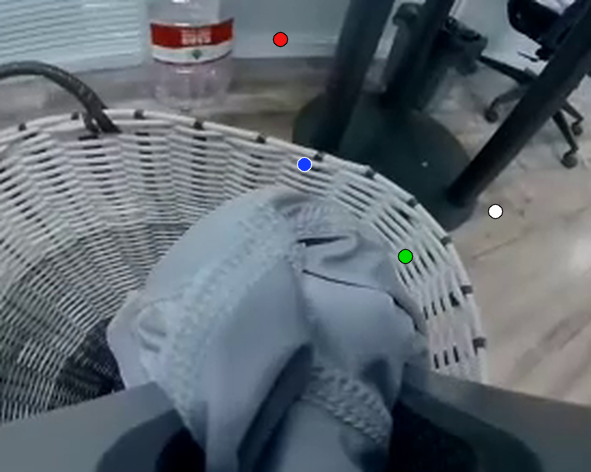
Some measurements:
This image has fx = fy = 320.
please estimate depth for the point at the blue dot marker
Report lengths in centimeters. The camera is separated from the point at the blue dot marker by 25 centimeters.
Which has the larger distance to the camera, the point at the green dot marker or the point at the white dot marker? Of the point at the green dot marker and the point at the white dot marker, the more distant from the viewpoint is the point at the white dot marker.
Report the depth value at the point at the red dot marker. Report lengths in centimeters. The point at the red dot marker sits 103 centimeters from the camera.
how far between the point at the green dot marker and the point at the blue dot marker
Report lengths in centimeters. A straight line from the point at the green dot marker to the point at the blue dot marker would be 11 centimeters long.
